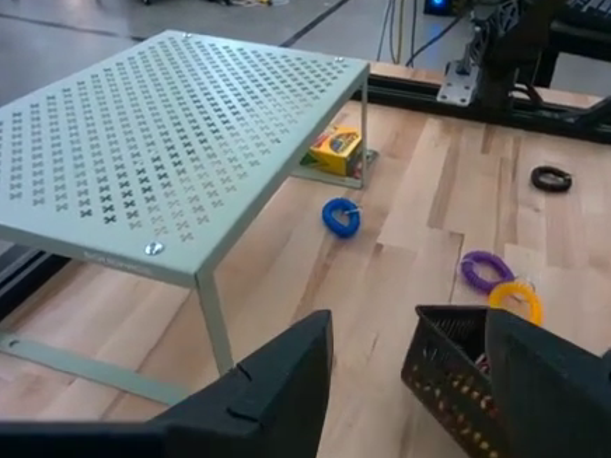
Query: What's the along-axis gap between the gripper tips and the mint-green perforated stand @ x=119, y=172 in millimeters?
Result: 188 millimetres
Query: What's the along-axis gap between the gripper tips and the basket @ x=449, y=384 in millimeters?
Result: 152 millimetres
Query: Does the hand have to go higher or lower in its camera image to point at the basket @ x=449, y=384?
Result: down
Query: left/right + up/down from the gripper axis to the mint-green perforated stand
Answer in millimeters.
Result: left 171 millimetres, then up 2 millimetres
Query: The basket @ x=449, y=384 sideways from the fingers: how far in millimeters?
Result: right 40 millimetres
